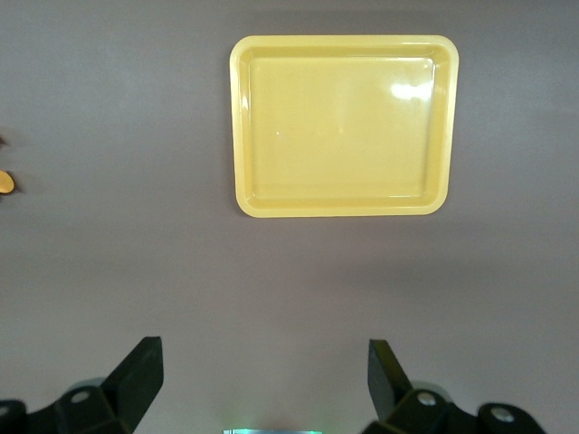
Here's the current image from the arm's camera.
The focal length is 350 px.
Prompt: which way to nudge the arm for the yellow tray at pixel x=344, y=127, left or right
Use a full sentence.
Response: The side of the gripper that the yellow tray at pixel x=344, y=127 is on is the right.

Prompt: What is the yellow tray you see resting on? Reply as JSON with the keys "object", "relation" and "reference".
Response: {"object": "yellow tray", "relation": "on", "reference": "grey surface"}

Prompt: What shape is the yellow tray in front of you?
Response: Rectangle with rounded corners

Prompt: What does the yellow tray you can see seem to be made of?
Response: Shiny plastic

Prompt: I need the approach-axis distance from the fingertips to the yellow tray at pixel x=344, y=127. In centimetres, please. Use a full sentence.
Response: The forward offset of the yellow tray at pixel x=344, y=127 from the gripper's fingertips along the gripper's pointing direction is 40.7 cm.

